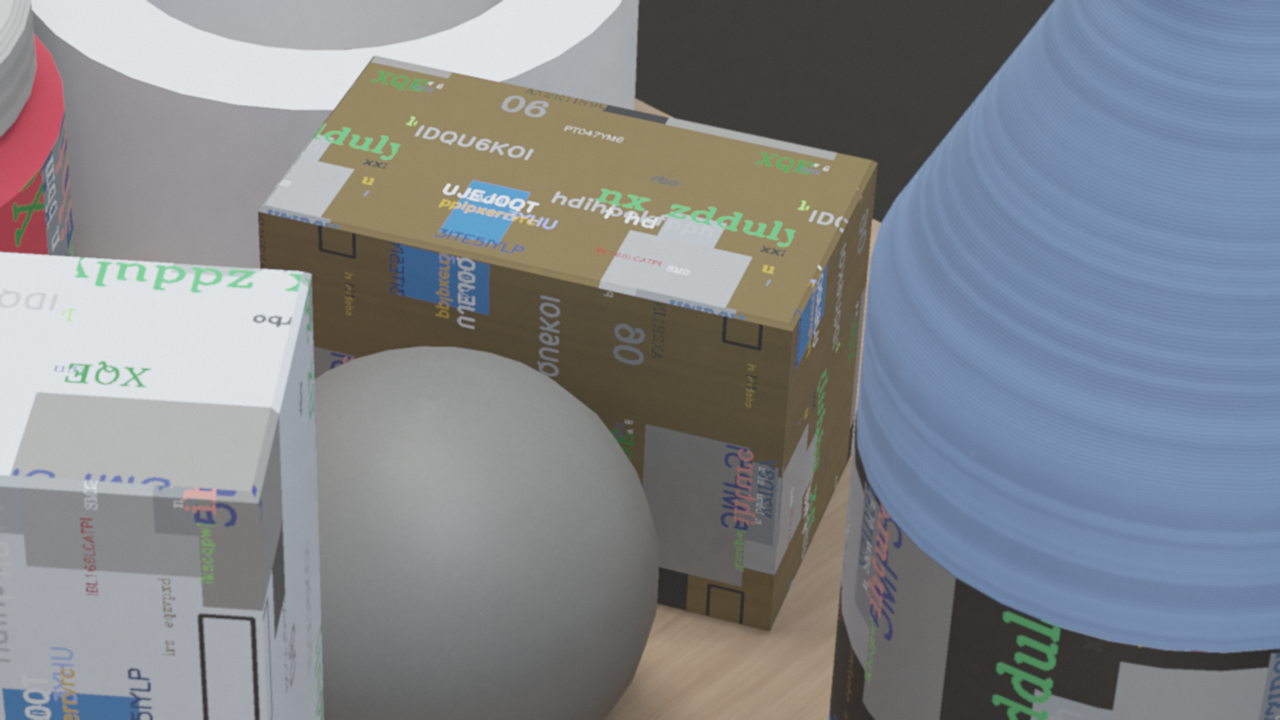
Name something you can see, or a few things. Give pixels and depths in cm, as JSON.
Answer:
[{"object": "box", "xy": [607, 292], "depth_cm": 53.6}]

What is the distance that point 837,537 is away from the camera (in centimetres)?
58.5

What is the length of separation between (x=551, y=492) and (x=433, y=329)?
6.0 centimetres

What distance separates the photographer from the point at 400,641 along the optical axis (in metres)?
0.492

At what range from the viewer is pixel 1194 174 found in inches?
13.92

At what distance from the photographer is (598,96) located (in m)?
0.628

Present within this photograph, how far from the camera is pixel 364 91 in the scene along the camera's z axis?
1.887 feet

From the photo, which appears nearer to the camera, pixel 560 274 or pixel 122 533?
pixel 122 533

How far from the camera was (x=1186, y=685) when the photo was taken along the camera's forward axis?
37.5 centimetres

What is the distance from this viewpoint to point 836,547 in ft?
1.914

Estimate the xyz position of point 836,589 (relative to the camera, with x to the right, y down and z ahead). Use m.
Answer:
(0.032, 0.037, 0.575)

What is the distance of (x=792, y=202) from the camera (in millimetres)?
554

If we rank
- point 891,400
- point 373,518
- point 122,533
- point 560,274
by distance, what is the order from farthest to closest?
1. point 560,274
2. point 373,518
3. point 891,400
4. point 122,533

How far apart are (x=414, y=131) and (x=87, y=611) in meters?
0.216

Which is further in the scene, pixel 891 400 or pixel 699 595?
pixel 699 595

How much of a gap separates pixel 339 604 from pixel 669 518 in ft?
0.264

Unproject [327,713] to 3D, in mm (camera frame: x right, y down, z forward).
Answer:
(-44, 50, 500)

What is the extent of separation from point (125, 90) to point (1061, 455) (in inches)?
11.01
